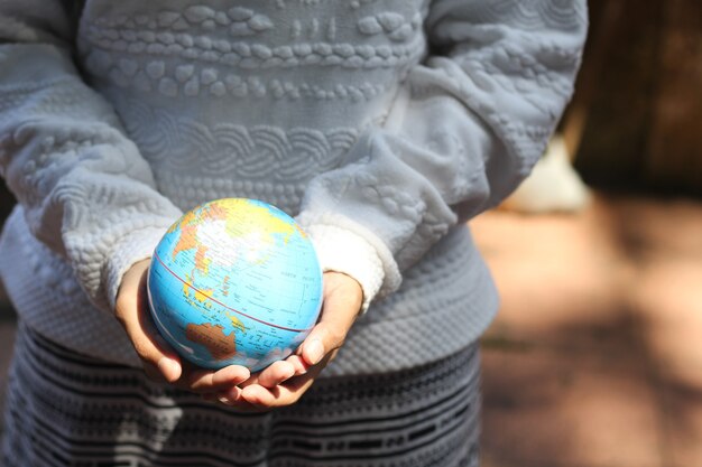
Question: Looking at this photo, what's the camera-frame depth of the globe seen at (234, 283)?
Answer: 999 millimetres

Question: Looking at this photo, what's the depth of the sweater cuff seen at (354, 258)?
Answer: 1032 millimetres

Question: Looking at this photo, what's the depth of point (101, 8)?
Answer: 1094 millimetres

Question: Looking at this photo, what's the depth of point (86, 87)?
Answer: 1112 millimetres

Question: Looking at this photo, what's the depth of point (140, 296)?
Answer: 1025 millimetres

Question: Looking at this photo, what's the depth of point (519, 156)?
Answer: 1116 millimetres

